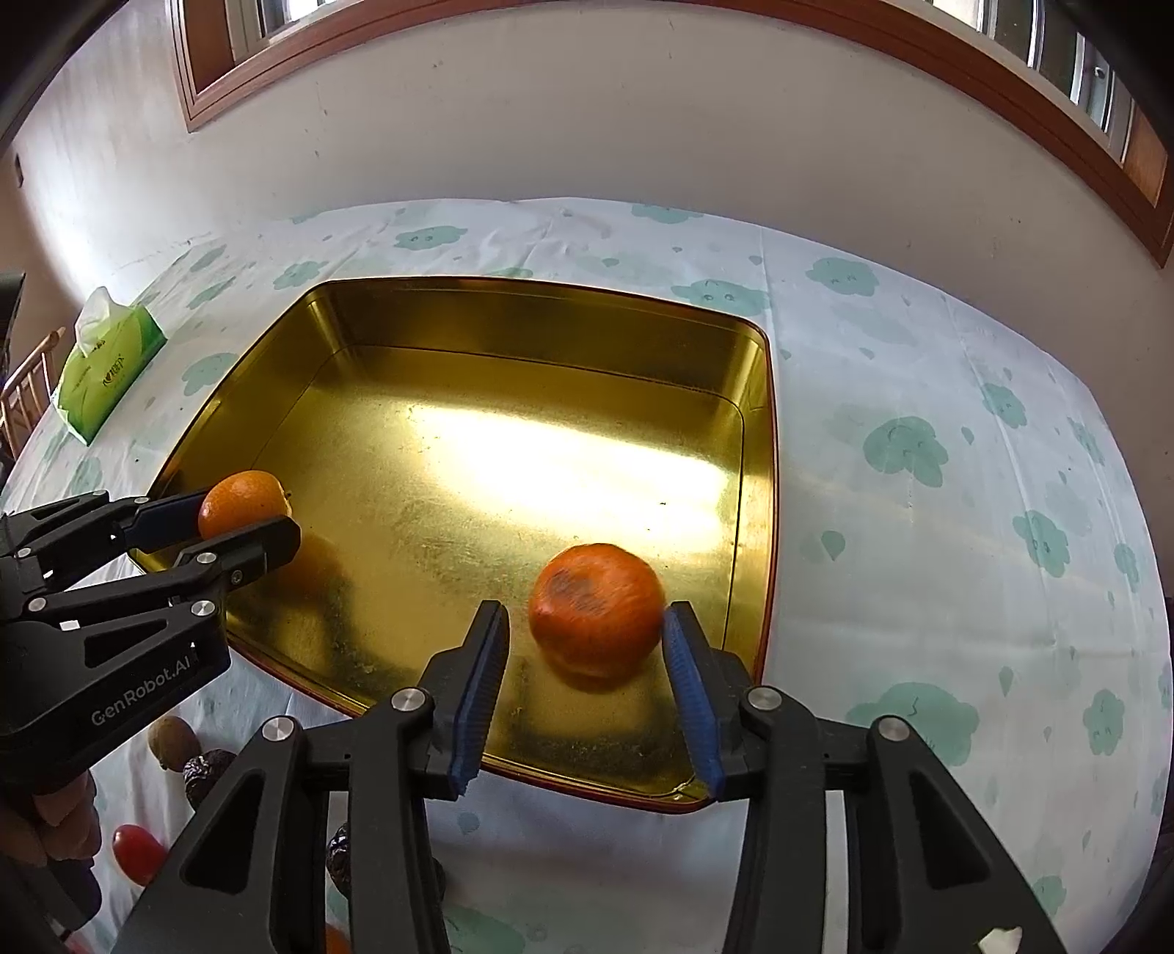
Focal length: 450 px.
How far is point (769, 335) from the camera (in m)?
0.240
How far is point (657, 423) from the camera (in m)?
0.201
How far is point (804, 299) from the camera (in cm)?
26.6
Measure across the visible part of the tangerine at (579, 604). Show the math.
Actual size: about 4.0 cm
Edges: (535, 581), (656, 644)
Size in the image = sqrt((656 - 535)^2 + (644 - 581)^2) = 136 px
